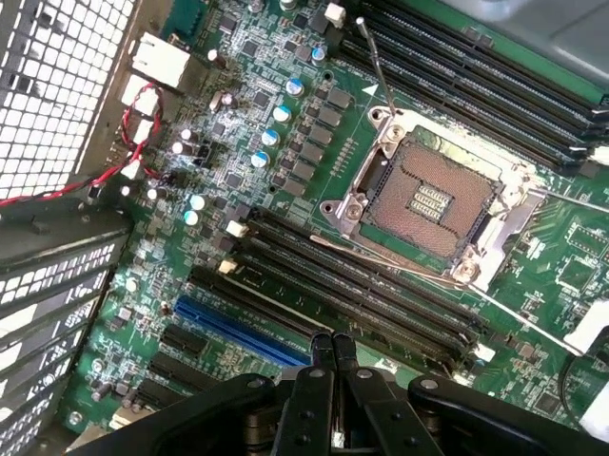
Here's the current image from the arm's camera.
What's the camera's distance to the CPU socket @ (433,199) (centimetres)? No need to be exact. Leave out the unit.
20
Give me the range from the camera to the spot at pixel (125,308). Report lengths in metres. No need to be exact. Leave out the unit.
0.22
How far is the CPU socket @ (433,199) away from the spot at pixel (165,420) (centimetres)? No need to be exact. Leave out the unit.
17
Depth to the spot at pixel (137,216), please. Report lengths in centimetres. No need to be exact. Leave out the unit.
22
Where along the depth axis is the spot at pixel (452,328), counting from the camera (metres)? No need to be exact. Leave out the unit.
0.21
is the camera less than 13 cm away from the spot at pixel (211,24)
No
